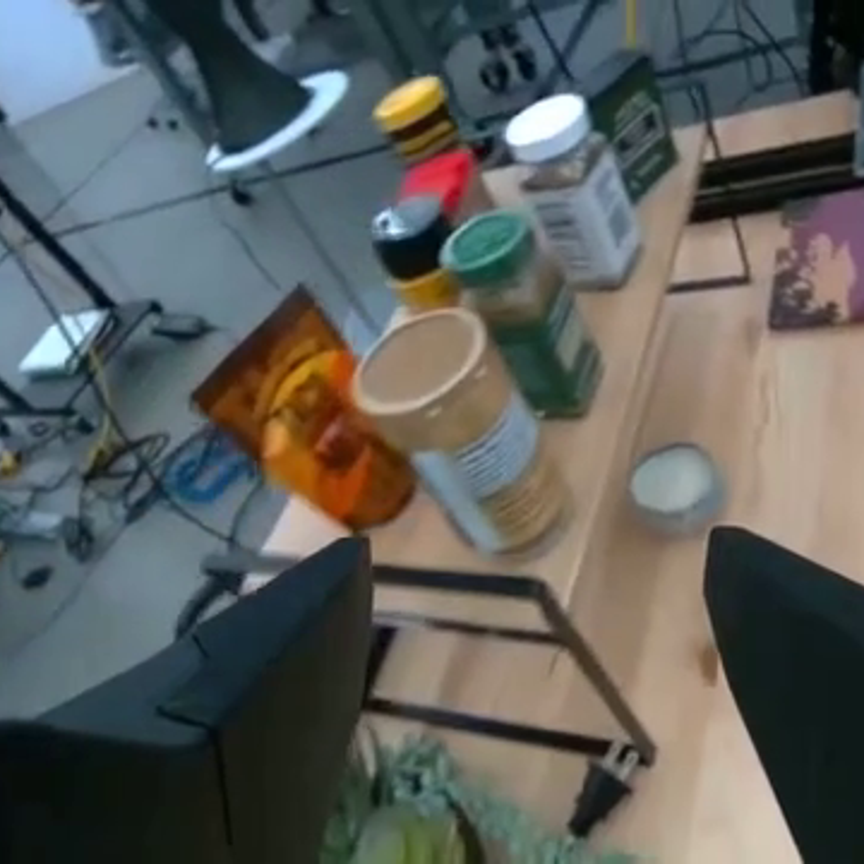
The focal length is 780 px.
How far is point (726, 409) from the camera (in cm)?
56.4
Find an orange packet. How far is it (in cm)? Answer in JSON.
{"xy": [301, 414], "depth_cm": 38.2}
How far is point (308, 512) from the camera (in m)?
0.45
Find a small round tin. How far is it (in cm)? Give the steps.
Position in the image: (675, 488)
Opposite edges: (632, 504), (721, 475)
Span in pixels = sqrt((721 - 632)**2 + (504 - 475)**2) = 94 px
Physical span ~ 5.8 cm
Distance = focal length * physical span / span in pixels = 780 * 5.8 / 94 = 48.1 cm
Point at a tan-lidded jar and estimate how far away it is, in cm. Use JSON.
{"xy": [466, 430], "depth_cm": 29.9}
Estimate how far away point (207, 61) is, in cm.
175.3
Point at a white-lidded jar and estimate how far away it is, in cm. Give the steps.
Position in the image: (577, 186)
Opposite edges: (540, 102), (610, 286)
Span in pixels = sqrt((610 - 540)**2 + (286 - 102)**2) = 197 px
Physical span ~ 10.9 cm
Distance = focal length * physical span / span in pixels = 780 * 10.9 / 197 = 43.2 cm
